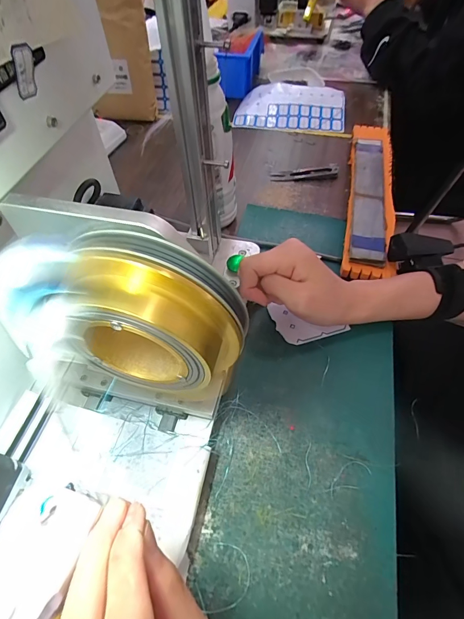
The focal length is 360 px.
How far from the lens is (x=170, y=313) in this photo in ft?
0.599

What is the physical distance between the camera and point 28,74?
0.739ft

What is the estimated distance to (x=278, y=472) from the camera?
0.309 metres

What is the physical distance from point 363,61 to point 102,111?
1.676 ft

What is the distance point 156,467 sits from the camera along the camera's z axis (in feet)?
0.942

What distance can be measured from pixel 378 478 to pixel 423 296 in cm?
18.7

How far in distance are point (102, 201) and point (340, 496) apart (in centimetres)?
34.1

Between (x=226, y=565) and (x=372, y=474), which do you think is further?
(x=372, y=474)

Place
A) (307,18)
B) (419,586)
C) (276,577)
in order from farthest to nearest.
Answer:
1. (307,18)
2. (419,586)
3. (276,577)

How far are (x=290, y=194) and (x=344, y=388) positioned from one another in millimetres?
307

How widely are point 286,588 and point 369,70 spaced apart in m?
0.826

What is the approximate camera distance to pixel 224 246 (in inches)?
17.56

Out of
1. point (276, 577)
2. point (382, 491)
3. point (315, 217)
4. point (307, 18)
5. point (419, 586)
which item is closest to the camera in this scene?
point (276, 577)

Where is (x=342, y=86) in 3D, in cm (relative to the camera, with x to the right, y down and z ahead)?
(21.4, -43.0, 68.8)

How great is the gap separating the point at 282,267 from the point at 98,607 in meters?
0.269

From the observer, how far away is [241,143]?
61.2 centimetres

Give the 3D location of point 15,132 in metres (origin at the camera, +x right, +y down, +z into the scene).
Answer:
(-0.137, -0.111, 0.224)

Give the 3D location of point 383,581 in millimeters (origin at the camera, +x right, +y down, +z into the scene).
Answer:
(112, 201, 263)

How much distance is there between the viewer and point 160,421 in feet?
1.035

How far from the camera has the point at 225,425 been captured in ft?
1.095

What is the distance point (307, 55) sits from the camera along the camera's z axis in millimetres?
776

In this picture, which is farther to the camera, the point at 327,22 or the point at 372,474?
the point at 327,22

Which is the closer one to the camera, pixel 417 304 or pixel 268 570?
pixel 268 570
